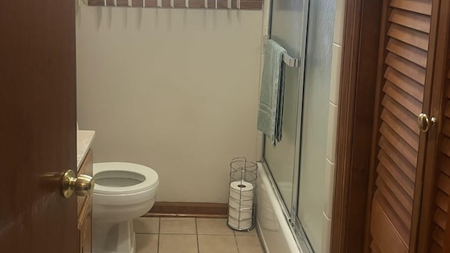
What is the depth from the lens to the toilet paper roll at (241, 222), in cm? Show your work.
Edge pixels: (227, 222), (252, 224)
Physical size parallel to the image plane ≈ 14.2 cm
Size in the image = sqrt((252 - 227)^2 + (224 - 222)^2) = 25 px
Focal length ≈ 520 px
Distance from the camera = focal length * physical size / size in the image = 520 * 14.2 / 25 = 295.4 cm
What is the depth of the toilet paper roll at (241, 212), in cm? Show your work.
Edge pixels: (228, 212), (252, 212)
Physical size parallel to the image plane ≈ 13.6 cm
Size in the image = 252 - 228 = 24 px
Distance from the camera = focal length * physical size / size in the image = 520 * 13.6 / 24 = 294.7 cm
